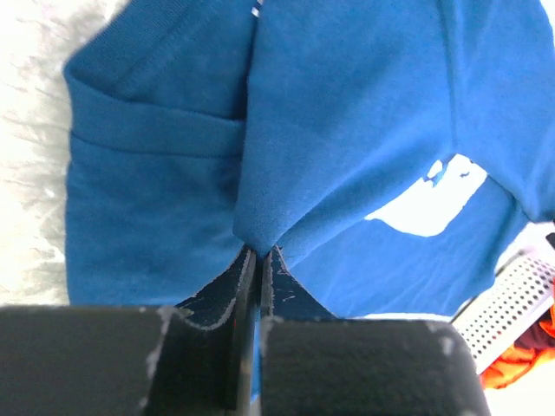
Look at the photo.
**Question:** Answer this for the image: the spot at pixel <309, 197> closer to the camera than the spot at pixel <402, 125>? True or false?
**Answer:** True.

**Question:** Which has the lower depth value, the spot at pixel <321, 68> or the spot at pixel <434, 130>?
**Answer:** The spot at pixel <321, 68>.

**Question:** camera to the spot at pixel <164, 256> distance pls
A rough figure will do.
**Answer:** 19 cm.

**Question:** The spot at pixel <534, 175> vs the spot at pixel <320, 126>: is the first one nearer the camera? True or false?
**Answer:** False.

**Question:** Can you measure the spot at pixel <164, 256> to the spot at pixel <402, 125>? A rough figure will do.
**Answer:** 16 cm.

